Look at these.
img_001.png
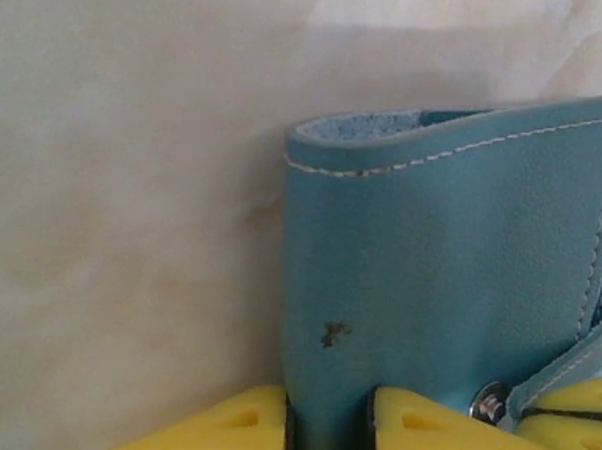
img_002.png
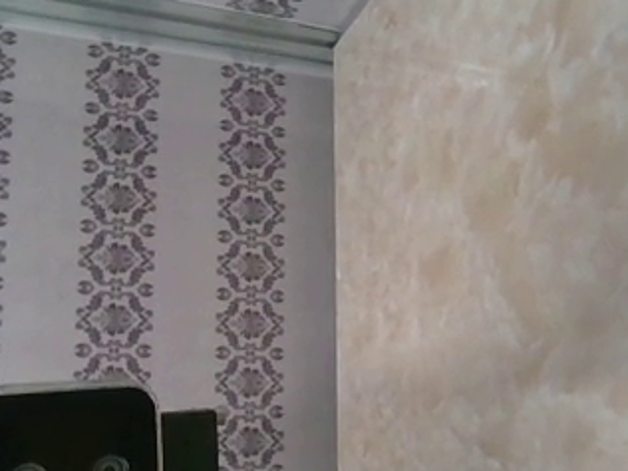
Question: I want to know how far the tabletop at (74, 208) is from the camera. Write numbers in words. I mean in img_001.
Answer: seven centimetres

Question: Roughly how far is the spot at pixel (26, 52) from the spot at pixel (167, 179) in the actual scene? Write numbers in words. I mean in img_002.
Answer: eighteen centimetres

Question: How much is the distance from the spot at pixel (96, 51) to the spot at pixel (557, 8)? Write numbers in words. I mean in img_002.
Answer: fifty-two centimetres

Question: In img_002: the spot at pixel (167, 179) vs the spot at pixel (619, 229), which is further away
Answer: the spot at pixel (167, 179)

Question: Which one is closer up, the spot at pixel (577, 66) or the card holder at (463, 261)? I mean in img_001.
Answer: the card holder at (463, 261)

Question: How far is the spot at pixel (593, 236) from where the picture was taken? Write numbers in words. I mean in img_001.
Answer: eleven centimetres

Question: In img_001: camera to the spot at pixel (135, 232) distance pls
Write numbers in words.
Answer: eight centimetres

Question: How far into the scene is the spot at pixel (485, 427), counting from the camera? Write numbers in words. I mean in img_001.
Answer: eight centimetres

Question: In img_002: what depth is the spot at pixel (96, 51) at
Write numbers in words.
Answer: eighty-two centimetres

